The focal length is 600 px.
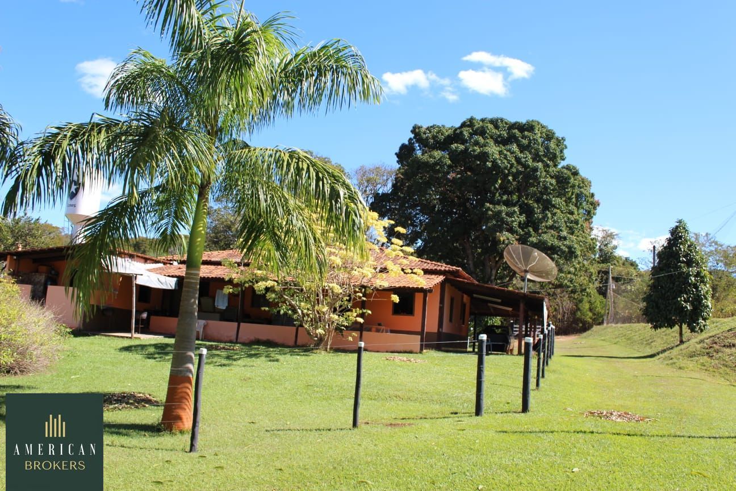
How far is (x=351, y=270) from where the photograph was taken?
18.8 meters

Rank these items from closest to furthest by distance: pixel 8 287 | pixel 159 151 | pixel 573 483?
pixel 573 483, pixel 159 151, pixel 8 287

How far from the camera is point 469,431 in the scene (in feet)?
24.7

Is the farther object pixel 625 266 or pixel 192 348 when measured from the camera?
pixel 625 266

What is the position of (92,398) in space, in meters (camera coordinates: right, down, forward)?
(-2.00, 1.11, 4.35)

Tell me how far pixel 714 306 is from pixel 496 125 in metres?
17.6

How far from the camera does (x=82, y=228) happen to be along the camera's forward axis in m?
8.71

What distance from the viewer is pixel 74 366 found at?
14438 mm

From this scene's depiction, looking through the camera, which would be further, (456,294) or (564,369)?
(456,294)

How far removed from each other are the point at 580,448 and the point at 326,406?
526 centimetres

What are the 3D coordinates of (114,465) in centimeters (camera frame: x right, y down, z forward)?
(-267, 232, 631)

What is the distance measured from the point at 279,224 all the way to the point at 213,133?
1708 mm

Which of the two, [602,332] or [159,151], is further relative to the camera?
[602,332]

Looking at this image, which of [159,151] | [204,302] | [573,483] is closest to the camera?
[573,483]

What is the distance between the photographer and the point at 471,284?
72.4ft

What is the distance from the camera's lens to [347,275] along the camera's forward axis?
62.1 ft

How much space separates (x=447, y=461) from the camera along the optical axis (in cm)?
600

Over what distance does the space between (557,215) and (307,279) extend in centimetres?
2226

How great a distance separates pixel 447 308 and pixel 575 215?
12.6m

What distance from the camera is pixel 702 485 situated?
512cm

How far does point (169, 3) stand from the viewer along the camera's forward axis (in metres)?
8.20

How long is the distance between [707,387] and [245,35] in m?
13.6

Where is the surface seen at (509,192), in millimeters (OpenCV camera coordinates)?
(7464, -2767, 31531)
